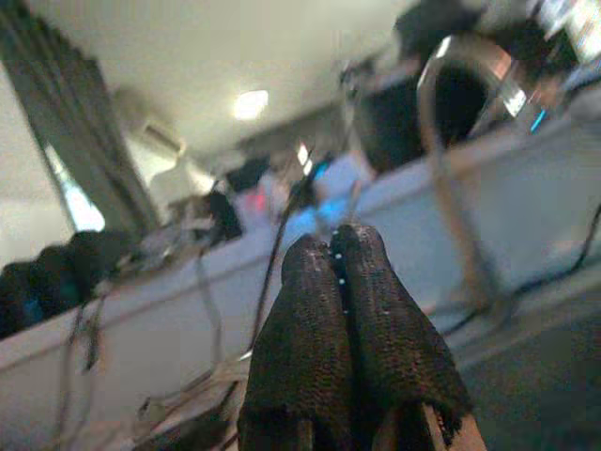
Check whether the distance from the camera to pixel (x=354, y=337) is below 1.5 inches.
[1] Yes [2] No
2
Please tell me the depth of pixel (x=487, y=317) as seen from the camera.
[1] 39.0 inches [2] 19.9 inches [3] 5.2 inches [4] 10.2 inches
2
Report the point-to-point distance between pixel (x=569, y=253) and pixel (x=217, y=188).
[1] 33.8 inches [2] 20.6 inches [3] 55.4 inches
2
30 inches — is pixel (x=545, y=292) closer than that to the camera?
[1] Yes [2] No
1
Tell me the distance from the viewpoint to pixel (x=569, y=253).
[1] 21.0 inches [2] 5.8 inches [3] 11.1 inches [4] 39.9 inches
1
Is pixel (x=491, y=287) out past 43 inches from the camera?
[1] No [2] Yes
1
Guess how far pixel (x=471, y=154) is from the lens.
[1] 82.3 inches [2] 40.5 inches [3] 9.8 inches [4] 19.9 inches
4
Is pixel (x=217, y=188) more than 56 inches from where the picture was taken?
[1] Yes [2] No
2
